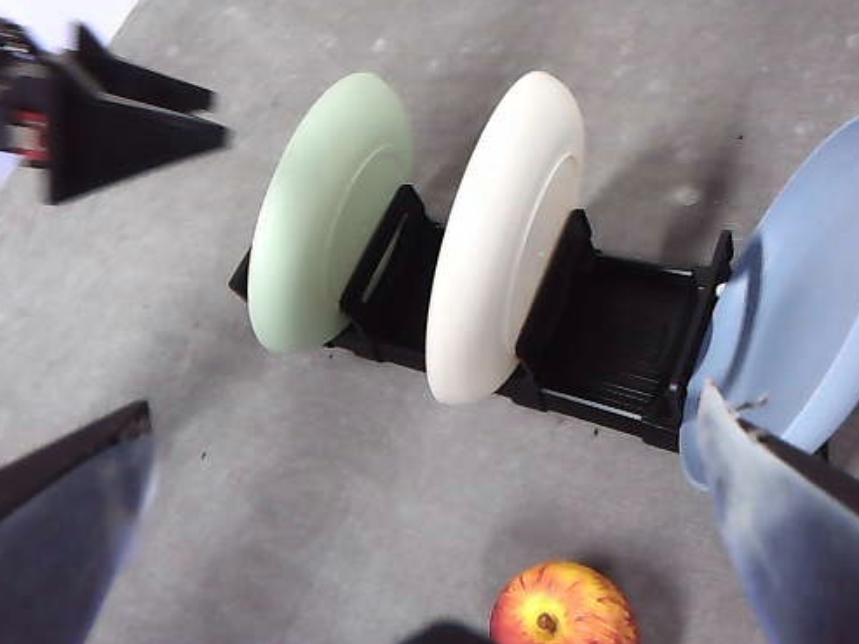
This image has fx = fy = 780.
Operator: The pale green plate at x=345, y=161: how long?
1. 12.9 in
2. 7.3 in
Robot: 2
